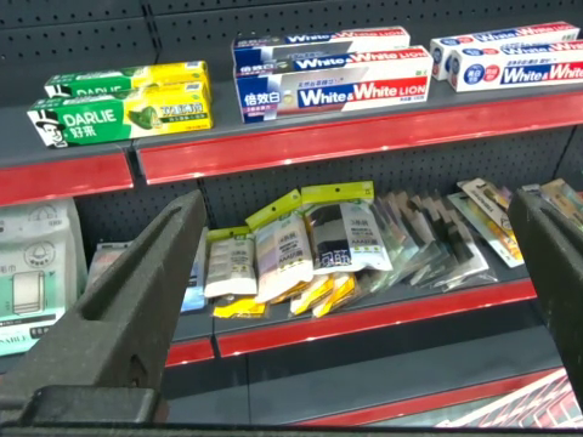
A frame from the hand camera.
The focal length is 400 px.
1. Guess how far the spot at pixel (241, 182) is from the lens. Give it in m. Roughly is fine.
The camera is 0.88m from the spot at pixel (241, 182).
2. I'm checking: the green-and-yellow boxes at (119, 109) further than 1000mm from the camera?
No
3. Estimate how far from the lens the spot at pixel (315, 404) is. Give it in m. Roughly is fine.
1.02m or so.
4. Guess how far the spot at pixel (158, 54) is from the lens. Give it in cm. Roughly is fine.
Looks like 68cm.
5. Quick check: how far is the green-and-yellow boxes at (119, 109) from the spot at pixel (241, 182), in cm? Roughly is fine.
Approximately 43cm.
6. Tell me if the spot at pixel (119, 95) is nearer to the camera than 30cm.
No
